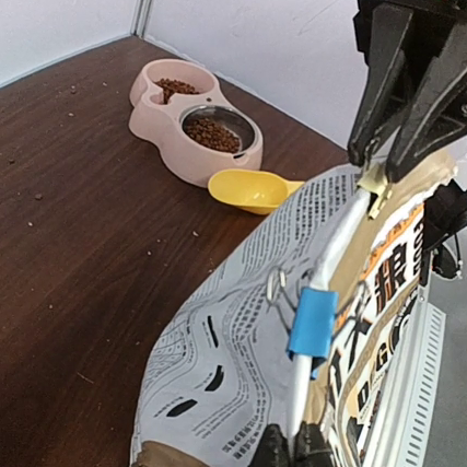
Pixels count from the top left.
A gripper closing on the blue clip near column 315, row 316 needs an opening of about 1.2 centimeters.
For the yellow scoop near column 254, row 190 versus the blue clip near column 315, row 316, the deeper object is the yellow scoop.
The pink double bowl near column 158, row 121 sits 49.3 centimeters from the camera.
